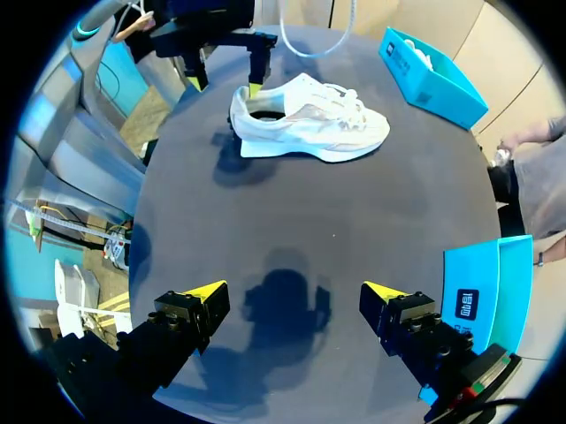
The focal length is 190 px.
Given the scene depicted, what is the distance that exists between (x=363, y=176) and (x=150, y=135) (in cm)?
190.2

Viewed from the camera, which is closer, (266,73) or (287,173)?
(266,73)

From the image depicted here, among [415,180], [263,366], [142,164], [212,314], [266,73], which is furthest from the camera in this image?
[142,164]

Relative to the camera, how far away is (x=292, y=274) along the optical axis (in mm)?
274

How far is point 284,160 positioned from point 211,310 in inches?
11.11

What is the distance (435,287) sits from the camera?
26.8 centimetres

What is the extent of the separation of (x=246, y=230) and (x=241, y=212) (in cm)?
3.2

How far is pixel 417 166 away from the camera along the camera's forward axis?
330mm

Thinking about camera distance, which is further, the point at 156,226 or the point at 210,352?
the point at 156,226

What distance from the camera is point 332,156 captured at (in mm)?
308

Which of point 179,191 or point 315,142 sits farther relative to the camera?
point 179,191

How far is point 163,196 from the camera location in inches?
11.74

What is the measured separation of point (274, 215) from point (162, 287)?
0.249 meters

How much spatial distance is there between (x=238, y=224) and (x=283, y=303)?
14.3cm

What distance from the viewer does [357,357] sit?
9.39 inches

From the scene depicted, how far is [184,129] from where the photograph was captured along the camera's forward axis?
0.339 meters

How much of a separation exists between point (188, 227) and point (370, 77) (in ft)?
2.003

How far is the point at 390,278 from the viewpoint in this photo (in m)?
0.274

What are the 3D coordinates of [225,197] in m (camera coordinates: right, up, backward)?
(-0.118, 0.034, -0.301)

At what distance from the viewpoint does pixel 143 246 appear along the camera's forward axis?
0.893 ft

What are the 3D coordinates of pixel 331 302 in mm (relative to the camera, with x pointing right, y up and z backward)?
(56, -133, -264)

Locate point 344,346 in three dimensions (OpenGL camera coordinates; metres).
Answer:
(0.081, -0.213, -0.245)

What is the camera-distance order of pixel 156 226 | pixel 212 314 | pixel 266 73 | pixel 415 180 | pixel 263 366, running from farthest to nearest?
pixel 415 180, pixel 156 226, pixel 263 366, pixel 266 73, pixel 212 314
